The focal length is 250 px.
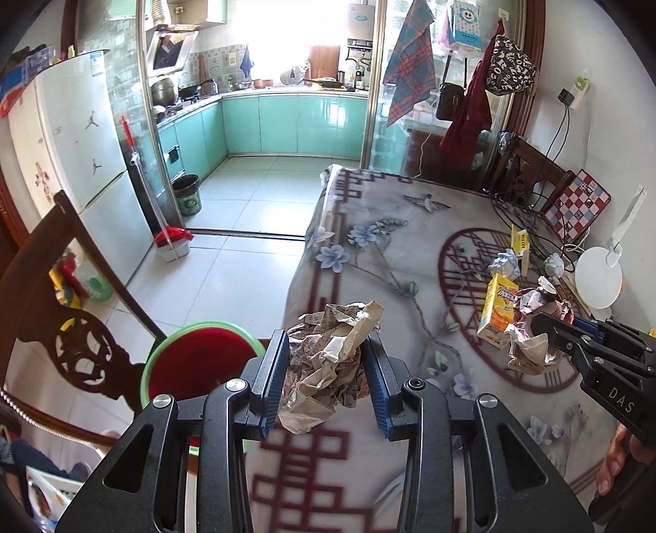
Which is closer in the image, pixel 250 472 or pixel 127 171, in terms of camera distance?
pixel 250 472

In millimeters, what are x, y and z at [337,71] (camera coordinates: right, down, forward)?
(157, -2234, 2197)

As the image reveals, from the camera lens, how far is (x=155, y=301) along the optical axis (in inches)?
48.62

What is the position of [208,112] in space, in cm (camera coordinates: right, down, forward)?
(-112.3, -153.2, 192.4)

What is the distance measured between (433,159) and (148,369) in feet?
4.42

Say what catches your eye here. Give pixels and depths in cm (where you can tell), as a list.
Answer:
- carved wooden chair (62, 328)
- crumpled brown paper wad (332, 369): 9.7 cm

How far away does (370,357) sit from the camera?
98mm

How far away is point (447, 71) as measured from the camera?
2.469 feet

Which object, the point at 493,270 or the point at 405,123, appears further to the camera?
the point at 405,123

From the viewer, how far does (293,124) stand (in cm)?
232.3

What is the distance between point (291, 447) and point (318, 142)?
8.945 feet

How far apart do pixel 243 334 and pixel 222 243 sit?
4.343 ft

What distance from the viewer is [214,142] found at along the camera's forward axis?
87.44 inches

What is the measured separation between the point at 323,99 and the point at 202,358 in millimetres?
2499

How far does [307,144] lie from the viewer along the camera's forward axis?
8.139 ft

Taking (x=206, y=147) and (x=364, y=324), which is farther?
(x=206, y=147)

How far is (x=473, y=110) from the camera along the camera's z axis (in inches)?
29.80

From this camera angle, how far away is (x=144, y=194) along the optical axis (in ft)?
4.42
